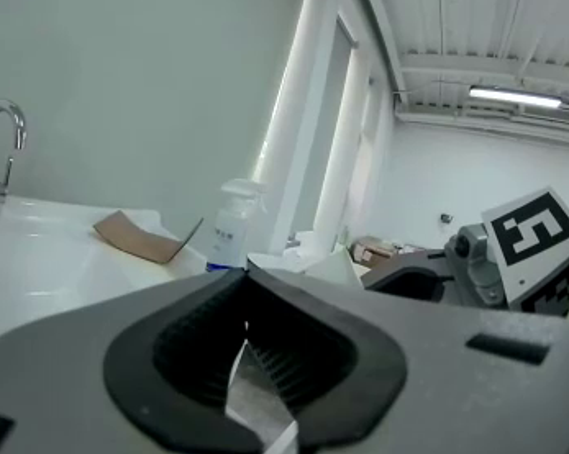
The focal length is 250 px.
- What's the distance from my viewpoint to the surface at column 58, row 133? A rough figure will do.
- about 52 centimetres
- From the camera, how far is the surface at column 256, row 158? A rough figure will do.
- about 143 centimetres
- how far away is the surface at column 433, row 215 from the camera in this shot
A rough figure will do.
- about 371 centimetres
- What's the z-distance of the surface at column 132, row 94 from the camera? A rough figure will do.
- about 67 centimetres
